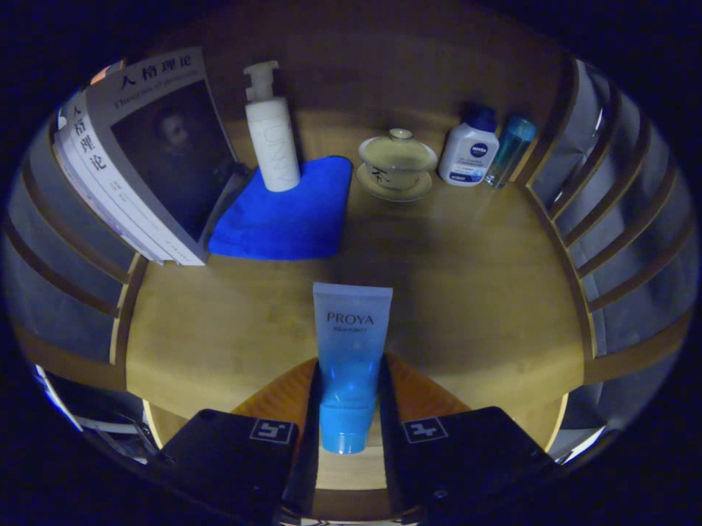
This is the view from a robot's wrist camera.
**Question:** Estimate the distance that separates the saucer at (400, 195) and the blue cloth at (285, 212).
**Answer:** Approximately 11.6 cm.

**Question:** Estimate the distance that separates the wooden countertop at (464, 292) and pixel (518, 405).
**Answer:** Approximately 13.8 cm.

**Question:** Estimate the distance that separates the light blue cosmetic tube at (349, 358) and the white lotion bottle at (469, 152).
**Answer:** Approximately 24.8 cm.

